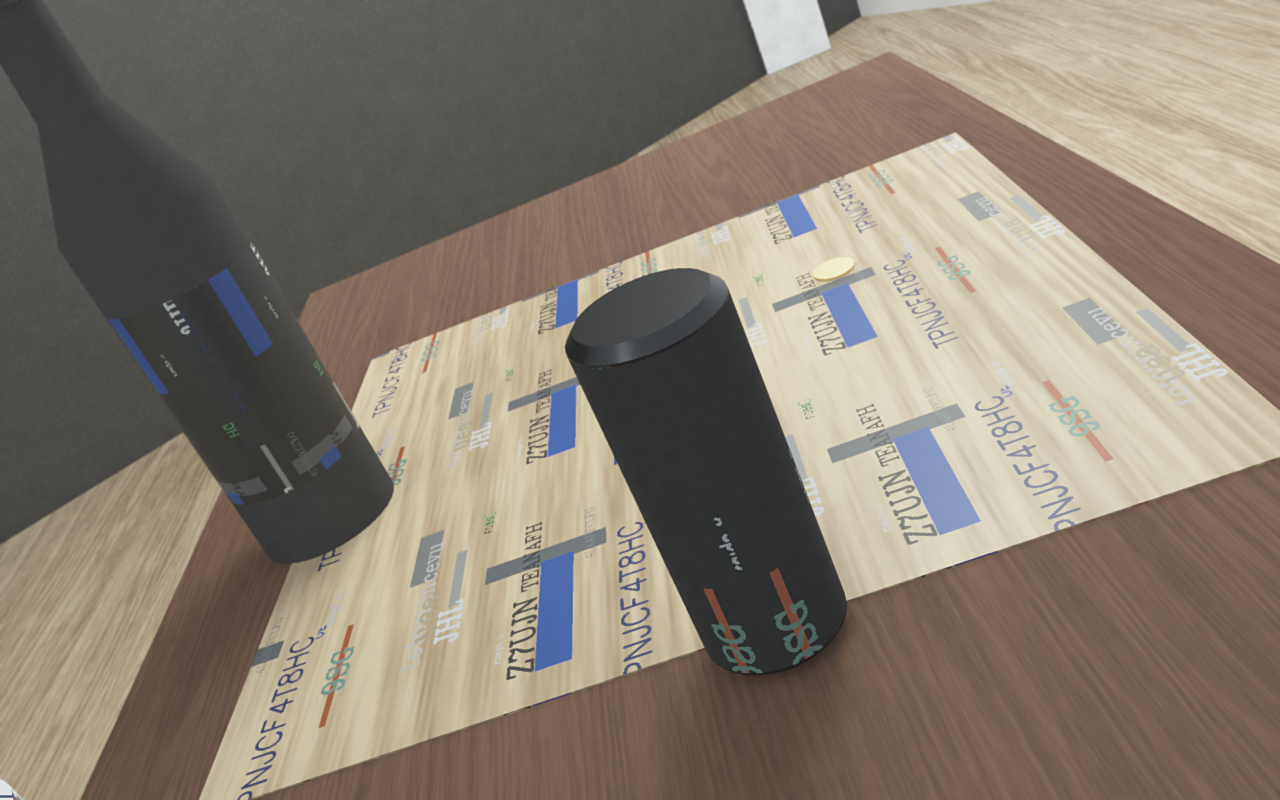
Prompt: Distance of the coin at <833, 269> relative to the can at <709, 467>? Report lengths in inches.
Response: 12.5 inches

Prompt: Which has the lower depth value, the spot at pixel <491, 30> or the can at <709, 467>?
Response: The can at <709, 467>

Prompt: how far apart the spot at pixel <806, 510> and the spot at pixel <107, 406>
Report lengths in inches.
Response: 102.0 inches

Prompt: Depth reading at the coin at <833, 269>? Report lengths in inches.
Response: 24.5 inches

